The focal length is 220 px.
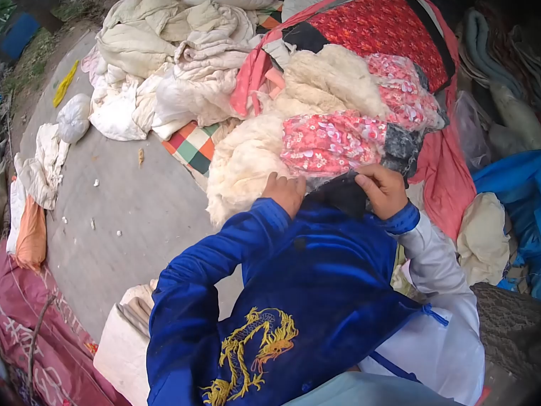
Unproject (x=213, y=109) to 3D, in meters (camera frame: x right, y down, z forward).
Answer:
(-0.280, -0.454, 0.976)

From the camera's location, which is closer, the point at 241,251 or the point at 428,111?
the point at 241,251

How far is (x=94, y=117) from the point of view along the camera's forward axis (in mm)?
1134

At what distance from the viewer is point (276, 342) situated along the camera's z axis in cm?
23.4

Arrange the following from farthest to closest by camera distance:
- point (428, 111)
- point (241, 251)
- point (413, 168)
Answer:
point (413, 168)
point (428, 111)
point (241, 251)

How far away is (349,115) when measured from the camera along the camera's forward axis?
1.647 ft

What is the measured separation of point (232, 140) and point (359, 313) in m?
0.559

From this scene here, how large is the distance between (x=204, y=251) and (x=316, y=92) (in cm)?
49.3

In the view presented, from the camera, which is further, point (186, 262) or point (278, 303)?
point (186, 262)

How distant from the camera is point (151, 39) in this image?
89.9cm

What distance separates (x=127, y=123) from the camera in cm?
103.0

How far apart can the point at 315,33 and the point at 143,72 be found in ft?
3.509

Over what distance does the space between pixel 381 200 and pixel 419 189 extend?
0.882 meters

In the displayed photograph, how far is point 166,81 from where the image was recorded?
0.850 metres

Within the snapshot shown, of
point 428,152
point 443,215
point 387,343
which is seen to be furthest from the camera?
point 428,152

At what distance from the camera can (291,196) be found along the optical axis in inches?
18.88

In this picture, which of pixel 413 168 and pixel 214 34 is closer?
pixel 413 168

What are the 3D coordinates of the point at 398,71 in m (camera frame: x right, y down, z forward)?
(0.386, -0.384, 0.478)

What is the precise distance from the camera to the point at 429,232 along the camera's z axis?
32.3cm

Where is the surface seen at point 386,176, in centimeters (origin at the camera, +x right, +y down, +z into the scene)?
(19.5, -4.2, 32.8)

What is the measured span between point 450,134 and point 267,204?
1.149 meters

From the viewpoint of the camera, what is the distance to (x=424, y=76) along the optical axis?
499mm

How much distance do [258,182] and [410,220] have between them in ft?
1.167
